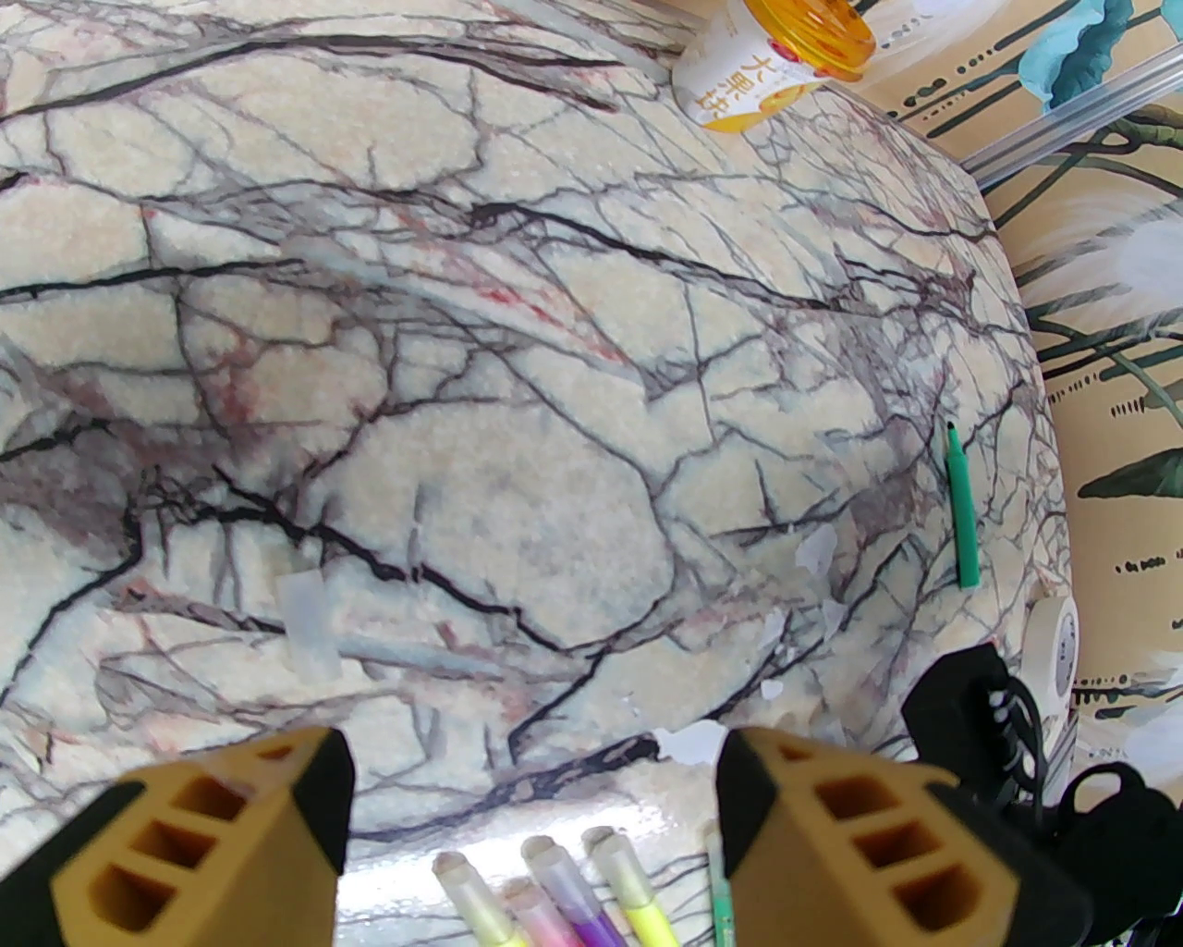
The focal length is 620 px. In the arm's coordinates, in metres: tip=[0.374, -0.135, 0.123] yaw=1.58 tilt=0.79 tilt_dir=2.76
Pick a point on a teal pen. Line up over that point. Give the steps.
Teal pen: pixel (958, 468)
Where the gripper would land: (384, 670)
Gap right in the image: about 0.371 m
Gap up in the image: about 0.095 m
Image right, in the arm's axes = (cos(yaw), sin(yaw)) = (cos(1.58), sin(1.58)) = (-0.009, 1.000)
Image up, in the arm's axes = (-sin(yaw), cos(yaw)) = (-1.000, -0.009)
Move = gap right * image right + gap up * image up = 0.371 * (-0.009, 1.000) + 0.095 * (-1.000, -0.009) = (-0.098, 0.370) m
Target = tip + move = (0.374, -0.135) + (-0.098, 0.370) = (0.276, 0.235) m
Length of the move = sqrt((-0.098)^2 + 0.370^2) = 0.383 m
Lined up before the move (within 0.02 m)? 0.383 >= 0.02, so no
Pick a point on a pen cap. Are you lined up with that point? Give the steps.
Pen cap: pixel (614, 856)
Where the gripper would land: (384, 670)
Gap right in the image: about 0.088 m
Gap up in the image: about -0.085 m
Image right, in the arm's axes = (cos(yaw), sin(yaw)) = (cos(1.58), sin(1.58)) = (-0.009, 1.000)
Image up, in the arm's axes = (-sin(yaw), cos(yaw)) = (-1.000, -0.009)
Move = gap right * image right + gap up * image up = 0.088 * (-0.009, 1.000) + (-0.085) * (-1.000, -0.009) = (0.084, 0.089) m
Target = tip + move = (0.374, -0.135) + (0.084, 0.089) = (0.458, -0.046) m
Length of the move = sqrt(0.084^2 + 0.089^2) = 0.122 m
Lined up (within 0.02 m)? 0.122 >= 0.02, so no
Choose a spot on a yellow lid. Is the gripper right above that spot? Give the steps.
Yellow lid: pixel (827, 34)
Where the gripper would land: (384, 670)
Gap right in the image: about 0.168 m
Gap up in the image: about 0.276 m
Image right, in the arm's axes = (cos(yaw), sin(yaw)) = (cos(1.58), sin(1.58)) = (-0.009, 1.000)
Image up, in the arm's axes = (-sin(yaw), cos(yaw)) = (-1.000, -0.009)
Move = gap right * image right + gap up * image up = 0.168 * (-0.009, 1.000) + 0.276 * (-1.000, -0.009) = (-0.278, 0.166) m
Target = tip + move = (0.374, -0.135) + (-0.278, 0.166) = (0.096, 0.031) m
Length of the move = sqrt((-0.278)^2 + 0.166^2) = 0.324 m
Lined up (within 0.02 m)? 0.324 >= 0.02, so no
